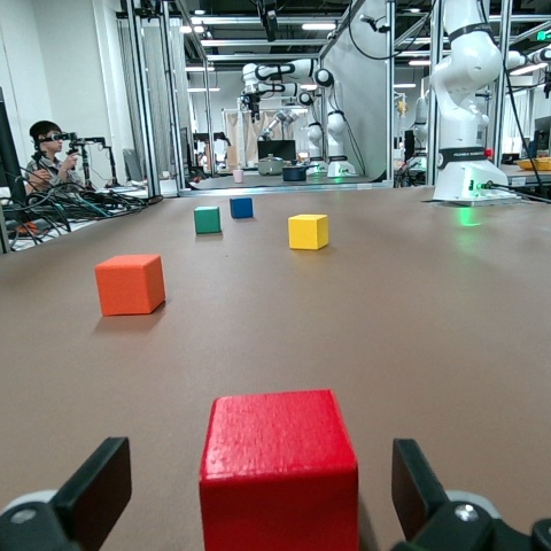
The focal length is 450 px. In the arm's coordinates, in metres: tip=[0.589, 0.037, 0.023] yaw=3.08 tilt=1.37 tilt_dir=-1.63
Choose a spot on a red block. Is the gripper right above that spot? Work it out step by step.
Red block: at (279, 468)
Spot straight below the gripper: (262, 448)
Error right in the picture ~ 0.008 m
Error up in the picture ~ -0.026 m
Picture right, in the arm's axes = (cos(yaw), sin(yaw)) = (cos(3.08), sin(3.08)) = (-0.998, 0.062)
Picture up, in the arm's axes = (-sin(yaw), cos(yaw)) = (-0.062, -0.998)
Move = error right * picture right + error up * picture up = 0.008 * (-0.998, 0.062) + (-0.026) * (-0.062, -0.998) = (-0.006, 0.026) m
New position = tip + move = (0.589, 0.037) + (-0.006, 0.026) = (0.583, 0.063) m
Distance to move = sqrt((-0.006)**2 + 0.026**2) = 0.027 m
Lined up (within 0.02 m)? 0.027 >= 0.02, so no
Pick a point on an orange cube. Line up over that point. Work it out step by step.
Orange cube: at (130, 284)
Spot straight below the gripper: (262, 448)
Error right in the picture ~ -0.141 m
Error up in the picture ~ 0.263 m
Picture right, in the arm's axes = (cos(yaw), sin(yaw)) = (cos(3.08), sin(3.08)) = (-0.998, 0.062)
Picture up, in the arm's axes = (-sin(yaw), cos(yaw)) = (-0.062, -0.998)
Move = error right * picture right + error up * picture up = -0.141 * (-0.998, 0.062) + 0.263 * (-0.062, -0.998) = (0.124, -0.271) m
New position = tip + move = (0.589, 0.037) + (0.124, -0.271) = (0.713, -0.234) m
Distance to move = sqrt(0.124**2 + (-0.271)**2) = 0.298 m
Lined up already (within 0.02 m)? 0.298 >= 0.02, so no
